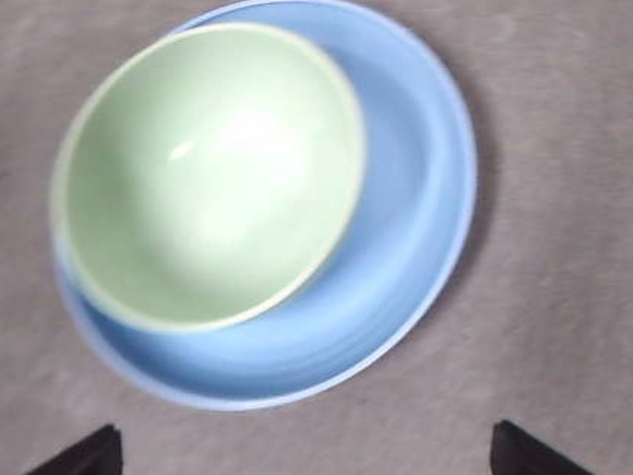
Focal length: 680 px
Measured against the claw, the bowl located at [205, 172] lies left.
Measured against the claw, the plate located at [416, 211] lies right.
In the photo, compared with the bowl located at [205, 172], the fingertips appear lower.
